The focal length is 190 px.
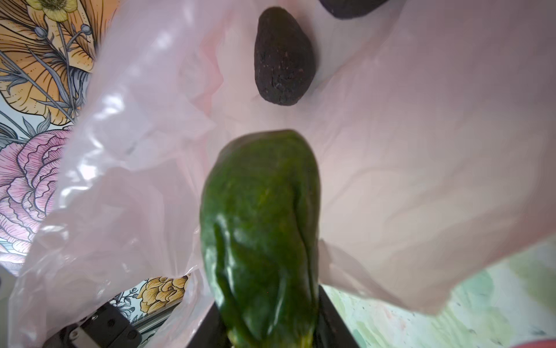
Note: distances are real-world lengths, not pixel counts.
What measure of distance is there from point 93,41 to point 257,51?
413 mm

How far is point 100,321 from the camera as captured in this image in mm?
177

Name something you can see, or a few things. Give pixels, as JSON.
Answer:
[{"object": "bag", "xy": [421, 151]}, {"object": "mango", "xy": [261, 225]}]

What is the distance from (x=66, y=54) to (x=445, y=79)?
57.9 cm

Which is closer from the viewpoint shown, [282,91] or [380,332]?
[282,91]

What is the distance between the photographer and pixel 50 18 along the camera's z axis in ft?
1.13

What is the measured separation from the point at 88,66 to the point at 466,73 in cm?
57.4

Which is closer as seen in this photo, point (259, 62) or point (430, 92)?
point (430, 92)

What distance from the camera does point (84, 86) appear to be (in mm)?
396

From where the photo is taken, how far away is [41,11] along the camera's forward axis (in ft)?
1.11

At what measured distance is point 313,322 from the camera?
6.6 cm

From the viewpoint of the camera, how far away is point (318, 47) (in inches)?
7.29

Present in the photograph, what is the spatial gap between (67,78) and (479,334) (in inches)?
26.04

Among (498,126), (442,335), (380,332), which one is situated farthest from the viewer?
(380,332)

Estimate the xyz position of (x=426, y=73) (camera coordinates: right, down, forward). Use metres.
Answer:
(0.094, -0.064, 0.119)

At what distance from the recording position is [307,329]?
0.216 feet

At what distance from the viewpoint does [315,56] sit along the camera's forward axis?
0.19 meters

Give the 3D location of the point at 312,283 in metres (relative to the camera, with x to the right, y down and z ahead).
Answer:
(0.014, 0.032, 0.068)
